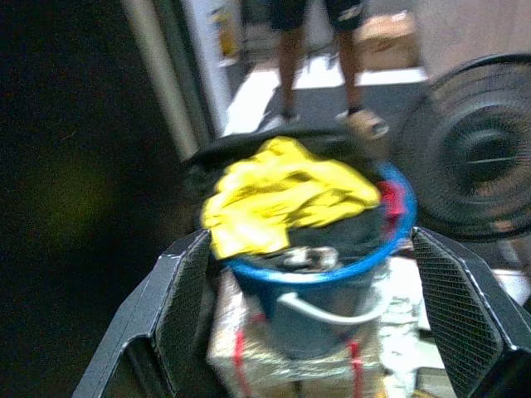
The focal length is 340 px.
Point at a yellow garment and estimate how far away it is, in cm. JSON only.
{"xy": [274, 191], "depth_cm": 45.8}
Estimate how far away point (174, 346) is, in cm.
7.9
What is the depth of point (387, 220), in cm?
45.9
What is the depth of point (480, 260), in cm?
8.4
